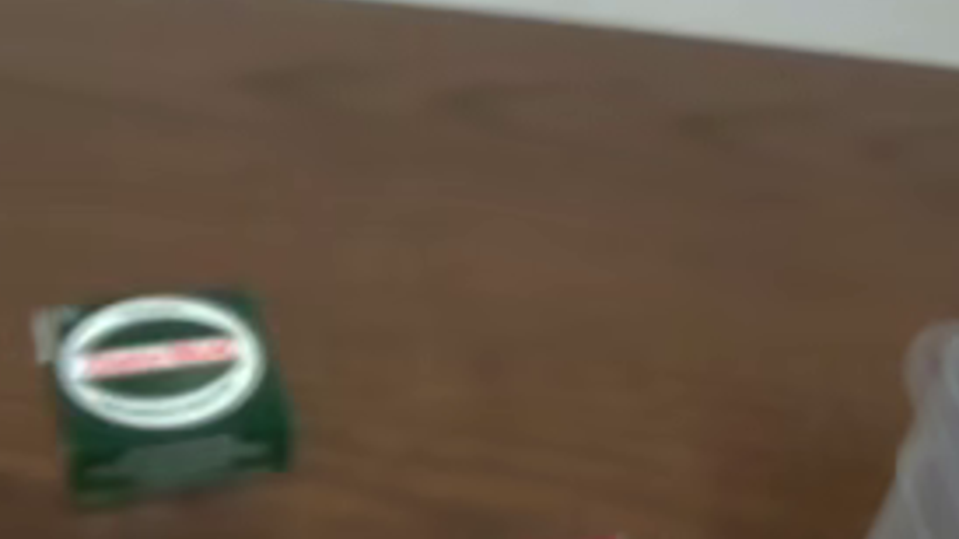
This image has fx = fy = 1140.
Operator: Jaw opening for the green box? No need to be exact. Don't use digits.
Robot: sixty-one millimetres
